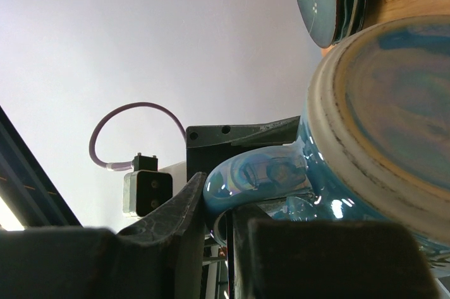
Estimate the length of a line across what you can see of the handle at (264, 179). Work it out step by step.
Actual size ≈ 4.7 cm
Opposite edges: (207, 212), (304, 157)
Apparent size = √((304 - 207)² + (212 - 157)²) = 112 px
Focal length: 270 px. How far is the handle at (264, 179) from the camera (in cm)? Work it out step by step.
Depth = focal length × actual size / apparent size = 270 × 4.7 / 112 = 11.3 cm
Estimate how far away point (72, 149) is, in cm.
87.5
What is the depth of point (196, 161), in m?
0.257
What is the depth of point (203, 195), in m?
0.116
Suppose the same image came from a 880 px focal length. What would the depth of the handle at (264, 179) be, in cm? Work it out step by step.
Depth = focal length × actual size / apparent size = 880 × 4.7 / 112 = 36.9 cm
